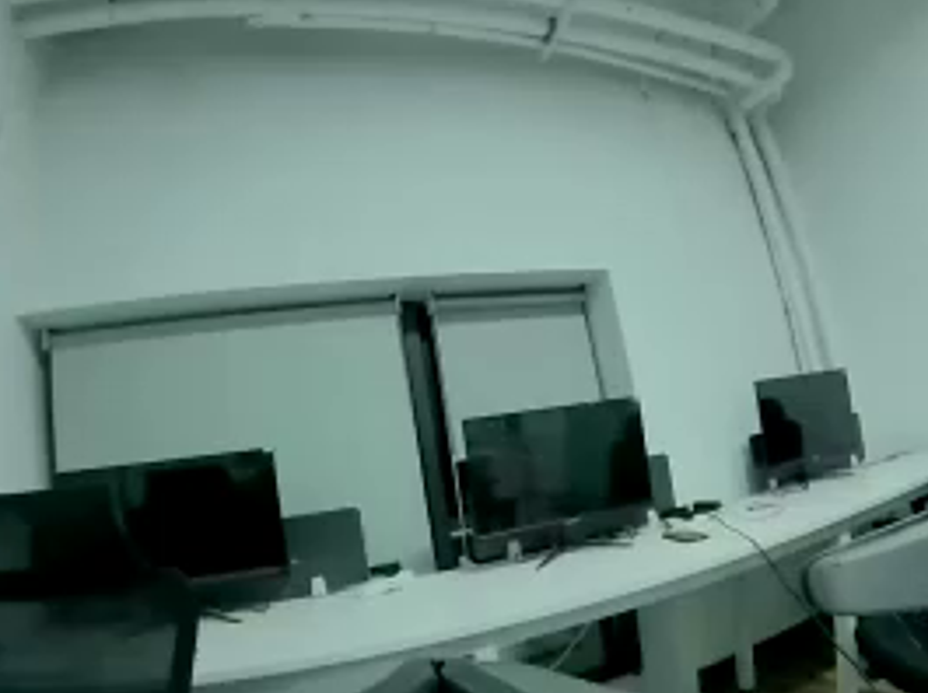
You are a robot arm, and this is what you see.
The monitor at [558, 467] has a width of 0.40 m.
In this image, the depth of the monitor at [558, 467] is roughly 1.73 m.
